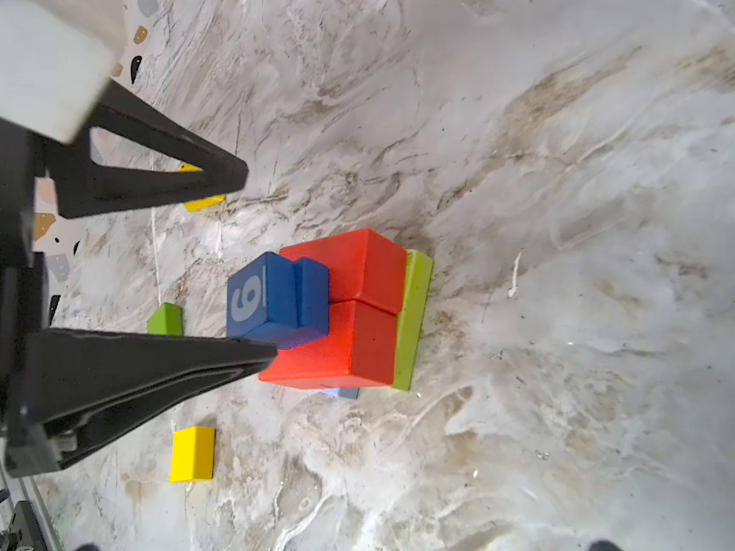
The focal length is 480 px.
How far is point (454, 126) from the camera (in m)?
0.244
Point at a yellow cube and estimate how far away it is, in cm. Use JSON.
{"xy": [191, 460], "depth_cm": 30.4}
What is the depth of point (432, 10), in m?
0.278
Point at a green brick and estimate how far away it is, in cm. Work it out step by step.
Location: (421, 266)
Edges: (400, 389), (421, 253)
Span in the image = √((421 - 400)² + (389 - 253)²) = 138 px
Real span ≈ 6.0 cm
Depth = focal length · real span / span in the image = 480 · 6.0 / 138 = 20.9 cm
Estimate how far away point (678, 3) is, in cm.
18.3
